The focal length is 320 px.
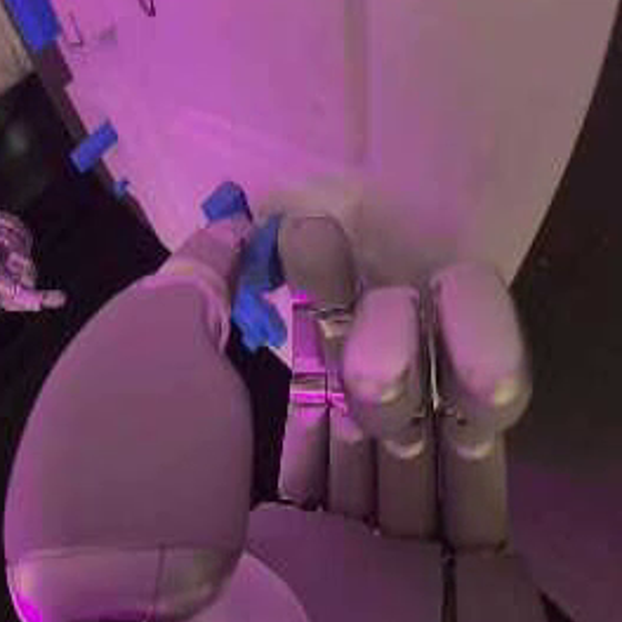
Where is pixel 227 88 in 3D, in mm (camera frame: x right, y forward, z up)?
(-28, 103, 64)

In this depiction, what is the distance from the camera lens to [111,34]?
0.454 ft

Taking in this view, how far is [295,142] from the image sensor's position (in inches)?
3.80

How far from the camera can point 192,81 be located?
0.373 ft

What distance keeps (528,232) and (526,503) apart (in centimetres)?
14.6

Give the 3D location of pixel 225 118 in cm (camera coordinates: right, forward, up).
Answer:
(-3.3, 11.8, 6.1)

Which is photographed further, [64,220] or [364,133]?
[64,220]

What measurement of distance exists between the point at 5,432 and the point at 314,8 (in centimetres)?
125.2

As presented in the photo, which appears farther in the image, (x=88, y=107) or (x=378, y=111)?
(x=88, y=107)

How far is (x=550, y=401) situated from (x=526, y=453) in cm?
4.0

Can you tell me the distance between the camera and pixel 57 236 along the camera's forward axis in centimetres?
96.5

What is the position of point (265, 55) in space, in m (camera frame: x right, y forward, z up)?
(-0.012, 0.081, 0.058)

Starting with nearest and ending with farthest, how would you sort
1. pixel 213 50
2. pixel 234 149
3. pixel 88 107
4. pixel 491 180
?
pixel 491 180
pixel 213 50
pixel 234 149
pixel 88 107

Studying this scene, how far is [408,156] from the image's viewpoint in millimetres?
82

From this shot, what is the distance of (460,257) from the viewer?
90 mm

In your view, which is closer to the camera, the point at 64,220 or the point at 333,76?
the point at 333,76

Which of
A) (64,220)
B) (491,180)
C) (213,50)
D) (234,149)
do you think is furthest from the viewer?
(64,220)

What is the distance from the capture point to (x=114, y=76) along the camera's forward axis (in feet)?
0.56

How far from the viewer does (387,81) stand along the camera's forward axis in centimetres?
7.2

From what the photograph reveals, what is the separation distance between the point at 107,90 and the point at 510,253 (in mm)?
259

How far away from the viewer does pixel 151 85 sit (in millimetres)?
142

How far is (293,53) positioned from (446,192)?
4.9 cm

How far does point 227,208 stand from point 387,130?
79 mm
